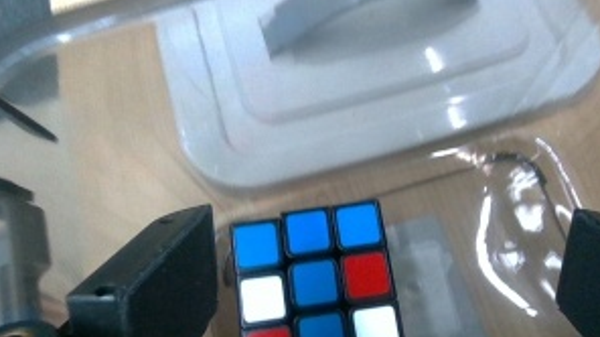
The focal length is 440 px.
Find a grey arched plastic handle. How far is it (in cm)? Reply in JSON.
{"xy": [305, 11], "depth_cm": 26.0}
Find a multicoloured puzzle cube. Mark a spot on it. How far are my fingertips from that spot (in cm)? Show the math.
Where the fingertips would meet: at (378, 236), depth ≈ 11.2 cm
Multicoloured puzzle cube: at (317, 287), depth ≈ 15.5 cm
Ahead = object depth - fingertip depth = 15.5 - 11.2 = 4.3 cm
Right of the fingertips ≈ -1.8 cm
Down from the fingertips ≈ 2.0 cm
Straight-line distance = sqrt(ahead^2 + right^2 + down^2) = sqrt(4.3^2 + (-1.8)^2 + 2.0^2) = 5.1 cm
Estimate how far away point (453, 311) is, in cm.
21.1
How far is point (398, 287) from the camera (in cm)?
21.4
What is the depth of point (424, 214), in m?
0.226
